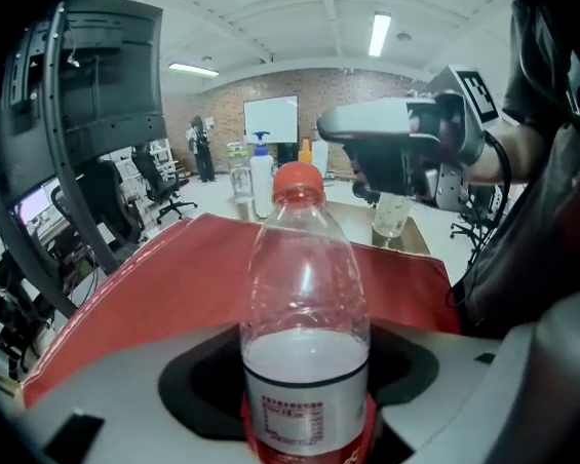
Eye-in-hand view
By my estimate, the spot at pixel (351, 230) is 1.1 ft from the camera.
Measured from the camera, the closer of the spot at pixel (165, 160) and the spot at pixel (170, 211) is the spot at pixel (170, 211).
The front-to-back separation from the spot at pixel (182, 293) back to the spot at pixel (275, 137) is 9.5 ft.
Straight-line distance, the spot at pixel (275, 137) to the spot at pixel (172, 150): 11.8 ft.
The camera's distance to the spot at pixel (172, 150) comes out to 13.3 ft.
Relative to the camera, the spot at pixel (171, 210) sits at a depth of 7.8 ft.
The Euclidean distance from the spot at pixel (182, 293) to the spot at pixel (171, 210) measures 9.6 ft.
